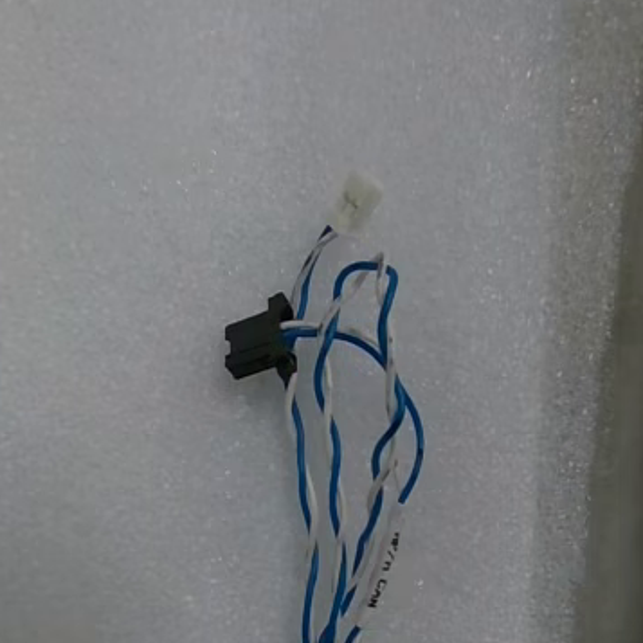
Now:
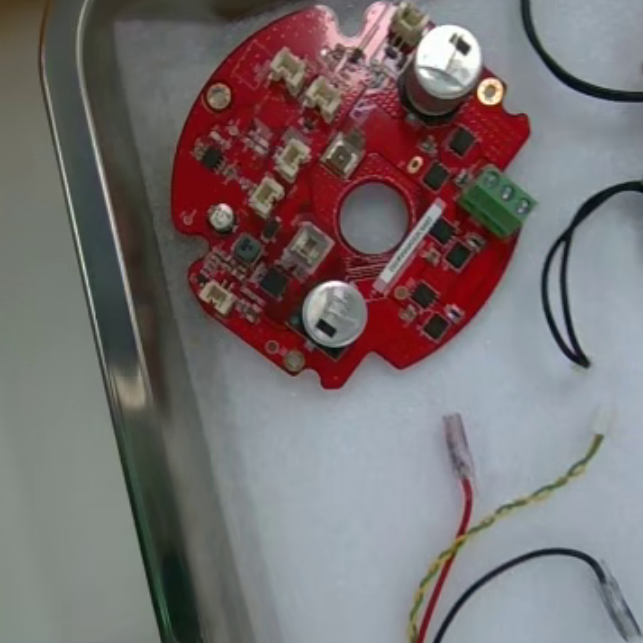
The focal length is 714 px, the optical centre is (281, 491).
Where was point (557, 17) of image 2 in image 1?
out of view
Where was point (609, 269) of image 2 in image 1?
out of view
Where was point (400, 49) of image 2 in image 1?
out of view
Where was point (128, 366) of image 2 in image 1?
out of view
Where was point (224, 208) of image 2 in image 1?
out of view
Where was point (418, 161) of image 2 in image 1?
out of view
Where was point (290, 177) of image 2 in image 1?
out of view
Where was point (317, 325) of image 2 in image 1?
out of view
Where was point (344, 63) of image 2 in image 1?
out of view
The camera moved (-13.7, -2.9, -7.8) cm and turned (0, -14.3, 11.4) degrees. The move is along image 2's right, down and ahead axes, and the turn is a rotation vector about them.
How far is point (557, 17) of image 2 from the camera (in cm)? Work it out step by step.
Same point in image 1: out of view, so can't triangulate
Depth by eye ≈ 17.9 cm
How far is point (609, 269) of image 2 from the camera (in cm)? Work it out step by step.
Same point in image 1: out of view, so can't triangulate
Depth by eye ≈ 18.6 cm
